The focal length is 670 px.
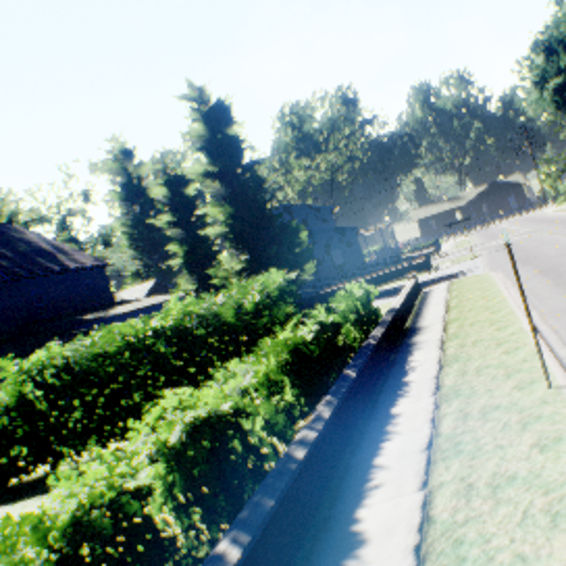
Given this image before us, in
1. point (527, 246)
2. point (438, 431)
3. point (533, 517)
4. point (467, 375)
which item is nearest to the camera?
point (533, 517)

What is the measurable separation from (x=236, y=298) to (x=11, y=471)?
22.3 feet

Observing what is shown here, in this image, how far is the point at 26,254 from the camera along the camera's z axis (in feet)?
137

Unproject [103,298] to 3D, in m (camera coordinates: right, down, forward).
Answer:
(-10.89, 1.18, 44.66)

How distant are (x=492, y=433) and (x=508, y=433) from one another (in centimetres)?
27

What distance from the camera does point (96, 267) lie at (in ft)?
146

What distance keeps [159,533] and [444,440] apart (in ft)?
13.7

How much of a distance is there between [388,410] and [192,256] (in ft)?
174

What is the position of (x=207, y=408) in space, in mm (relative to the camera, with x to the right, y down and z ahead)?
(-786, 1416, 7544)

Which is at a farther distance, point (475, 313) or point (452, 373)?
point (475, 313)

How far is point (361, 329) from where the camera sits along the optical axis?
17.4m

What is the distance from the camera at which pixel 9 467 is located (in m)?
16.6

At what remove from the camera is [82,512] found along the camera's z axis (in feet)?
16.6

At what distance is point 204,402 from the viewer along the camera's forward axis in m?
8.03

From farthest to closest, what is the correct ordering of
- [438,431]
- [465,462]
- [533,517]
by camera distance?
[438,431] > [465,462] > [533,517]

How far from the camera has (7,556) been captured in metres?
4.65

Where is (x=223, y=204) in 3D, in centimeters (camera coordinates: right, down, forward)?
(-349, -493, 4531)

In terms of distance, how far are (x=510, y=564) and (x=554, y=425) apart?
10.0 ft

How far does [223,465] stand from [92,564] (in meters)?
2.33

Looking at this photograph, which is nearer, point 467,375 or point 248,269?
point 467,375

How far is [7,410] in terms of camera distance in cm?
1714

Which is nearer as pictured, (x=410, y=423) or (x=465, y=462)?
(x=465, y=462)

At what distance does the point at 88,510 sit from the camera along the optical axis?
5.08 meters
